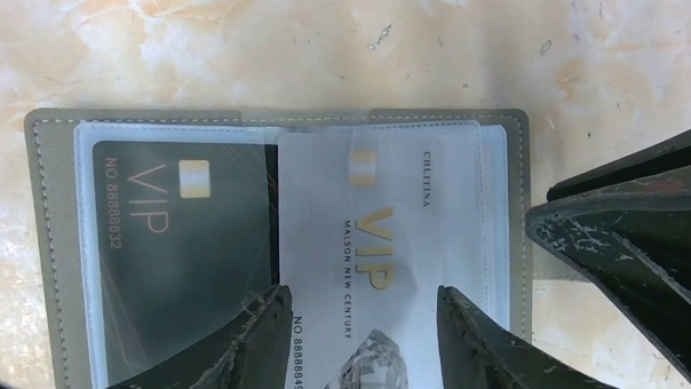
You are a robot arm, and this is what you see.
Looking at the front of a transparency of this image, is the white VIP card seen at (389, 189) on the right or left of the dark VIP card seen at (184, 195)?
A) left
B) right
B
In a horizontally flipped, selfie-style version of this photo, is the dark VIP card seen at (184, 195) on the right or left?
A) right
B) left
A
